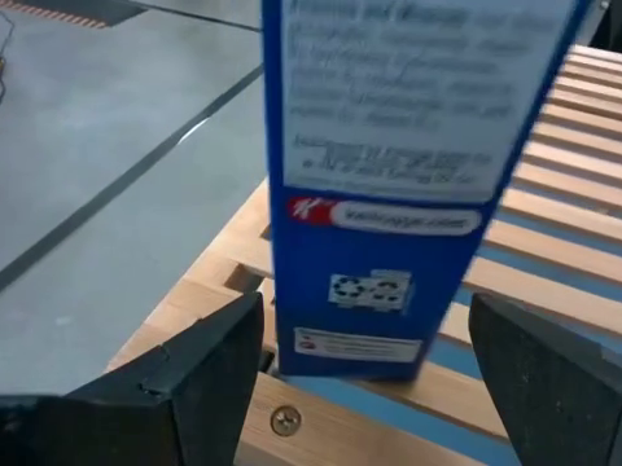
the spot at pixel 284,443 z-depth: 0.4 ft
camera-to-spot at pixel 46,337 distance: 4.3 ft
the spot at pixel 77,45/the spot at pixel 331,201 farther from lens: The spot at pixel 77,45
